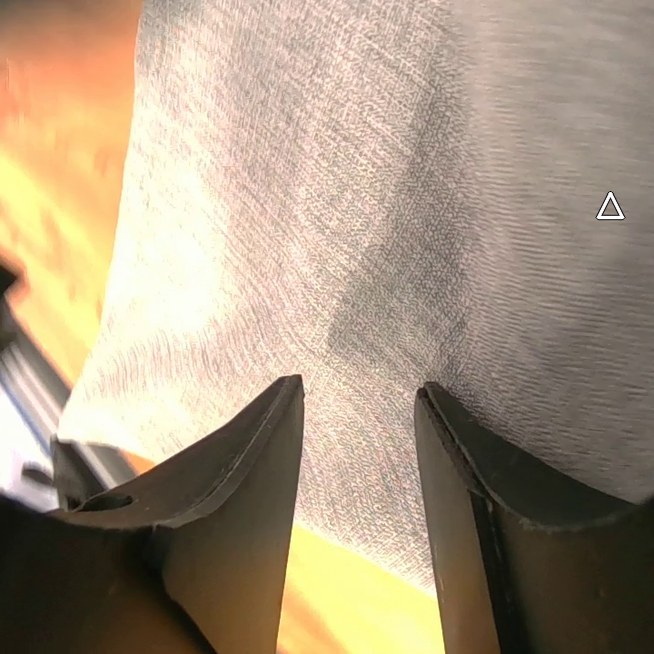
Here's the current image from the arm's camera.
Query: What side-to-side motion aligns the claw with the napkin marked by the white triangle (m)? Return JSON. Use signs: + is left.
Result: {"left_m": -0.045}
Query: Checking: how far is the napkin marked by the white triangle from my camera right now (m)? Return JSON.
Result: {"answer_m": 0.106}
